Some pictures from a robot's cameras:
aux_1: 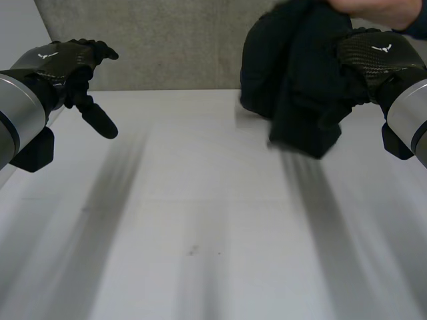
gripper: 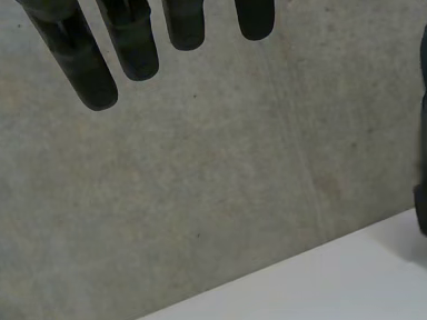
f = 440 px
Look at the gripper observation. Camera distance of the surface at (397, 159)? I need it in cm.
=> 76.1 centimeters
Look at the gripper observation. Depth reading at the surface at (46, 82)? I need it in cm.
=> 67.5 centimeters
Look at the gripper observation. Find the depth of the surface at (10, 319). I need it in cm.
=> 71.3 centimeters
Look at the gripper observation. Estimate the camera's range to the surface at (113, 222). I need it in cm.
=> 71.4 centimeters
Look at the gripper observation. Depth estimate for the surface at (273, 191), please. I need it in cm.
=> 74.1 centimeters
